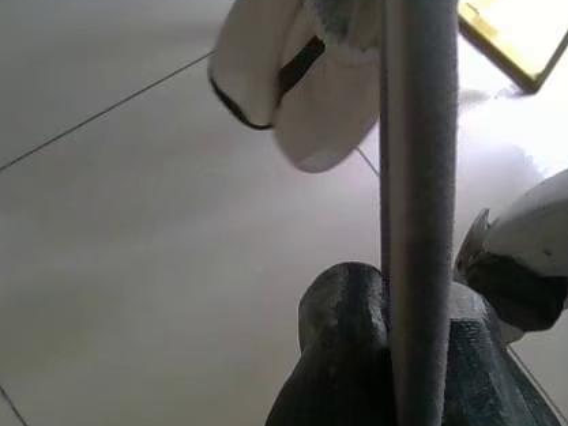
Point (187, 223) sits thirty-three inches from the camera.
The extra depth of point (559, 135) over point (298, 379) is thirty-three inches.
The picture puts point (249, 178) at a depth of thirty-four inches.
